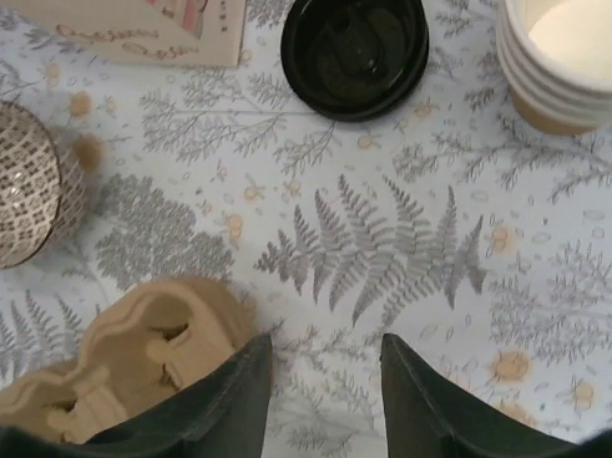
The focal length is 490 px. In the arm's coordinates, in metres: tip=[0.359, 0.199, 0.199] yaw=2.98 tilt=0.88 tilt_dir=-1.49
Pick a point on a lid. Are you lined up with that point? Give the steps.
Lid: pixel (355, 36)
Spot straight below the gripper: (407, 306)
Gap right in the picture ≈ -0.030 m
Gap up in the picture ≈ 0.174 m
Picture right, in the arm's axes = (cos(yaw), sin(yaw)) = (cos(2.98), sin(2.98)) = (-0.987, 0.161)
Picture up, in the arm's axes = (-sin(yaw), cos(yaw)) = (-0.161, -0.987)
Move = gap right × picture right + gap up × picture up = -0.030 × (-0.987, 0.161) + 0.174 × (-0.161, -0.987) = (0.002, -0.177) m
Goal = tip + move = (0.359, 0.199) + (0.002, -0.177) = (0.361, 0.022) m
Distance to move = √(0.002² + (-0.177)²) = 0.177 m
Lined up (within 0.02 m)? 0.177 ≥ 0.02, so no
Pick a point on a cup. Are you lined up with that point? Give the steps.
Cup: pixel (568, 103)
Spot straight below the gripper: (407, 306)
Gap right in the picture ≈ 0.080 m
Gap up in the picture ≈ 0.090 m
Picture right, in the arm's axes = (cos(yaw), sin(yaw)) = (cos(2.98), sin(2.98)) = (-0.987, 0.161)
Picture up, in the arm's axes = (-sin(yaw), cos(yaw)) = (-0.161, -0.987)
Move = gap right × picture right + gap up × picture up = 0.080 × (-0.987, 0.161) + 0.090 × (-0.161, -0.987) = (-0.093, -0.076) m
Goal = tip + move = (0.359, 0.199) + (-0.093, -0.076) = (0.266, 0.123) m
Distance to move = √((-0.093)² + (-0.076)²) = 0.120 m
Lined up (within 0.02 m)? 0.120 ≥ 0.02, so no
